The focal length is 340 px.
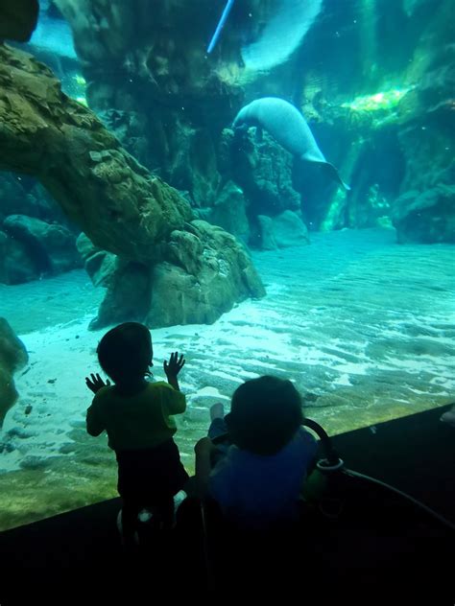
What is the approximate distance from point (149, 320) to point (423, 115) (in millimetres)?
17023

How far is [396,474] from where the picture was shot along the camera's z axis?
7.13 feet

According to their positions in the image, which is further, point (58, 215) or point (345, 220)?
point (345, 220)

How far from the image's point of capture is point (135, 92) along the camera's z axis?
10.4m

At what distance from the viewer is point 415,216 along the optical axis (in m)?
14.7

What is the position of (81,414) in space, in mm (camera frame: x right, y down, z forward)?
(-1598, 1221, 3725)

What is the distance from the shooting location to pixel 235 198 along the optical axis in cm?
1430

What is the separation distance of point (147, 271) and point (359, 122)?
60.8 feet

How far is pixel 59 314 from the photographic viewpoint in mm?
8328

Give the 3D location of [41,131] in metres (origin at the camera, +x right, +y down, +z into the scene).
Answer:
(-2.35, -2.17, 4.32)

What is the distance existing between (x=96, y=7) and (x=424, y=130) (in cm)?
1491

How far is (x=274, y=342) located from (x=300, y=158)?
1130 cm

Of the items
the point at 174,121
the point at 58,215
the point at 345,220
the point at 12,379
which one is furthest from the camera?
the point at 345,220

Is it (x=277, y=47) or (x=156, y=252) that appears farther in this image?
(x=277, y=47)

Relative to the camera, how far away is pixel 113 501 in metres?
2.15

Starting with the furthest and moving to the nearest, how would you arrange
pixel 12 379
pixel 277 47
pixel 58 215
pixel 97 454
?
pixel 277 47, pixel 58 215, pixel 12 379, pixel 97 454

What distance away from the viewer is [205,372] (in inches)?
179

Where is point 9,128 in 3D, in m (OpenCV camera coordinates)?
(-2.50, -1.99, 3.90)

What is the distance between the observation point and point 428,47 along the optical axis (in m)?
16.7

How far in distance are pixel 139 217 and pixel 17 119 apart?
2218mm

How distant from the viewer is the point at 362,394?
3.78m

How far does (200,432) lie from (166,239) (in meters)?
4.53
